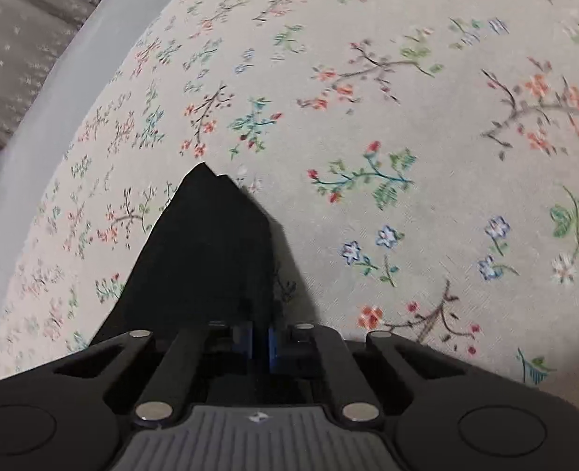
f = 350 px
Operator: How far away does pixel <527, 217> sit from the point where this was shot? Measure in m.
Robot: Seen from the camera, pixel <527, 217> lies at a depth of 0.128 metres.
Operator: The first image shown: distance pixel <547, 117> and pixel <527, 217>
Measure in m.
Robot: The real-world distance between pixel <547, 117> and pixel <527, 217> is approximately 0.053 metres.
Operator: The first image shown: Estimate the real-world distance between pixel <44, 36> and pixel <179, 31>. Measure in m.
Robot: Taking depth into account, pixel <44, 36> and pixel <179, 31> are 2.079 metres apart.
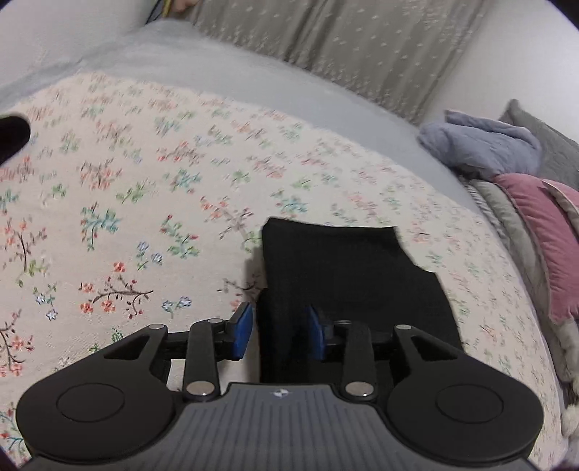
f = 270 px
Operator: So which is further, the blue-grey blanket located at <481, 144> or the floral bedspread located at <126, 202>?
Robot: Of the blue-grey blanket located at <481, 144> and the floral bedspread located at <126, 202>, the one sitting further away is the blue-grey blanket.
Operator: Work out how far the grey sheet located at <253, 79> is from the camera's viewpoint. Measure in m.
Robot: The grey sheet located at <253, 79> appears at a camera distance of 0.681 metres.
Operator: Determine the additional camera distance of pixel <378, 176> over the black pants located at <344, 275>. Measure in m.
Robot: From the viewpoint, pixel <378, 176> is farther than the black pants located at <344, 275> by approximately 0.258 metres.
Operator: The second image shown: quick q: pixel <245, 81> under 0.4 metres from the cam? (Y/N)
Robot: N
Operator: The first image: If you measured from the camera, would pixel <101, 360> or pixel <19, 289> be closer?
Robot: Weighing pixel <101, 360> against pixel <19, 289> for camera distance, the nearer is pixel <101, 360>.
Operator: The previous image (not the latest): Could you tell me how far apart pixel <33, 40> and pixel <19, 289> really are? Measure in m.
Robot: Measured in 3D, the distance from pixel <33, 40> to pixel <19, 289> is 2.055 metres.
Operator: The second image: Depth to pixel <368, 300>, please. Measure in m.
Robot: Measured from the camera, pixel <368, 300> is 0.231 metres away.
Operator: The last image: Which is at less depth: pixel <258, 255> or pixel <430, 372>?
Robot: Of the two, pixel <258, 255> and pixel <430, 372>, the one nearest the camera is pixel <430, 372>.
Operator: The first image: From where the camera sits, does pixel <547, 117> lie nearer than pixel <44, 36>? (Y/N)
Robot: Y
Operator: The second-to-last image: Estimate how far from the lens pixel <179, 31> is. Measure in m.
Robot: The distance from the camera to pixel <179, 31> is 0.303 metres.
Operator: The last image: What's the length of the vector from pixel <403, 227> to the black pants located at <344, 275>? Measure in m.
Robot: Pixel <403, 227> and the black pants located at <344, 275> sit about 0.216 metres from each other.
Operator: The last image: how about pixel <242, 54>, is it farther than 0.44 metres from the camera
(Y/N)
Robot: Y
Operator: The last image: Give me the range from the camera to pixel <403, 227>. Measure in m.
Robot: Pixel <403, 227> has a depth from the camera of 0.397 metres.
